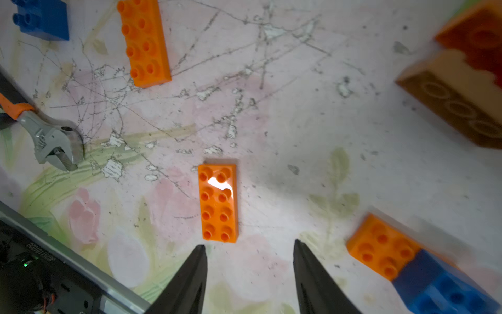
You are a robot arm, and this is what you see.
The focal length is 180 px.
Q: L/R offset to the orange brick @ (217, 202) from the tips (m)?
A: Taken left-right from the claw, the orange brick @ (217, 202) is located 0.028 metres left.
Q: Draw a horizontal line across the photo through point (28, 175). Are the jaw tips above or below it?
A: The jaw tips appear below point (28, 175) in the photo.
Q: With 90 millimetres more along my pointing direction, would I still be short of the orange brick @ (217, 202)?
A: no
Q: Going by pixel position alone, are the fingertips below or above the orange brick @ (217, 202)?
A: The fingertips appear below the orange brick @ (217, 202) in the image.
